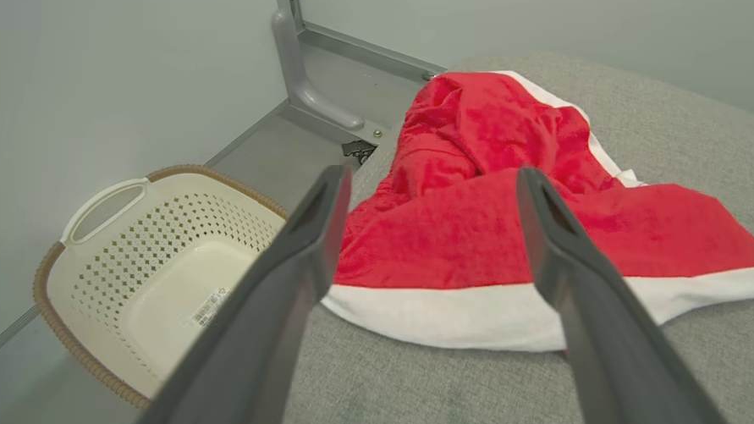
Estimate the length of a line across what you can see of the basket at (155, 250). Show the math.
True size: about 26.3 cm
Edge pixels: (74, 357), (215, 172)
Size in the image = sqrt((215 - 74)^2 + (357 - 172)^2) = 233 px
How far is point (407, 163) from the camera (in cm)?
28.0
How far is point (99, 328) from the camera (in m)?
0.51
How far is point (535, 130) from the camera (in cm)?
28.3
